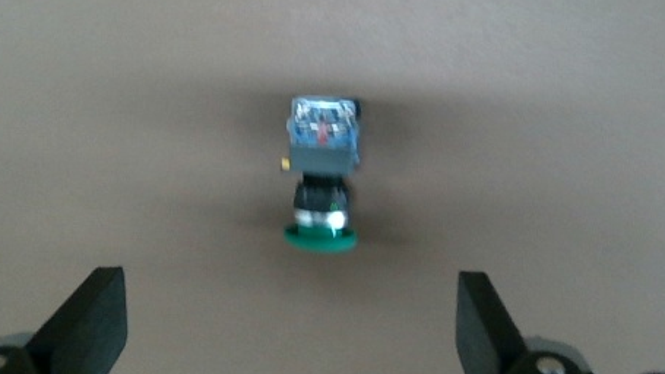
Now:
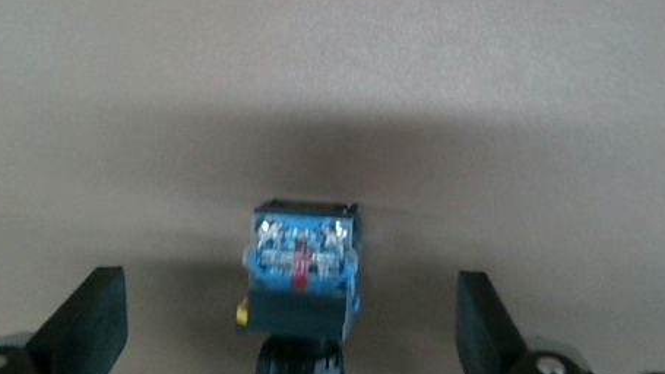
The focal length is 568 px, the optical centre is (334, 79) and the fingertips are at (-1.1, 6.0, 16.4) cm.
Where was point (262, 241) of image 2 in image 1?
[298, 116]
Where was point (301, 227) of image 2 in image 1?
[323, 107]
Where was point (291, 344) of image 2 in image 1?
[317, 178]
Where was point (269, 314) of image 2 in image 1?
[303, 161]
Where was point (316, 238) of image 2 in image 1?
[332, 114]
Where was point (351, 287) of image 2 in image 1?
[353, 145]
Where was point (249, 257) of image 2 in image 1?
[290, 126]
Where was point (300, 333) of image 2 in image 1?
[322, 171]
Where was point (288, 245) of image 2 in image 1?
[315, 118]
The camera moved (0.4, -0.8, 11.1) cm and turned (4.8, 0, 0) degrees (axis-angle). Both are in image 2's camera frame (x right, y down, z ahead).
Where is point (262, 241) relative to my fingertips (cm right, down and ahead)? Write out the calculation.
Same point in image 1: (298, 116)
Lens distortion: small
With the camera's turn undone = (298, 116) rotated by (-4.8, 0, 0) degrees = (298, 164)
Shift in y = 164 - 241 = -77 px
Pixels from centre = 164 - 79 = 85 px
Depth = (focal length * move down - pixels from centre * move ahead) / shift = (568 * (-0.8) - 85 * 11.1) / (-77) = (-454.4 - 943.5) / (-77) = -1397.9 / (-77) = 18.2 cm
Right of the camera = (x - centre x) * depth / focal length = (262 - 334) * 18.2 / 568 = -2.3 cm
Down from the camera = (y - centre y) * depth / focal length = (241 - 79) * 18.2 / 568 = 5.2 cm
Offset = (right, down, depth) - fingertips = (-2.3, 5.2, 18.2) - (-1.1, 6.0, 16.4) = (-1.2, -0.8, 1.8) cm
Would the fingertips close on that exact spot? no
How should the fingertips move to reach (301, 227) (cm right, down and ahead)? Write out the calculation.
Same point in image 1: (323, 107)
Lens distortion: small
With the camera's turn undone = (323, 107) rotated by (-4.8, 0, 0) degrees = (323, 155)
Shift in y = 155 - 227 = -72 px
Pixels from centre = 155 - 79 = 76 px
Depth = (focal length * move down - pixels from centre * move ahead) / shift = (568 * (-0.8) - 76 * 11.1) / (-72) = (-454.4 - 843.6) / (-72) = -1298 / (-72) = 18.0 cm
Right of the camera = (x - centre x) * depth / focal length = (301 - 334) * 18.0 / 568 = -1.0 cm
Down from the camera = (y - centre y) * depth / focal length = (227 - 79) * 18.0 / 568 = 4.7 cm
Offset = (right, down, depth) - fingertips = (-1.0, 4.7, 18.0) - (-1.1, 6.0, 16.4) = (0.1, -1.3, 1.6) cm
Would the fingertips close on that exact spot? no
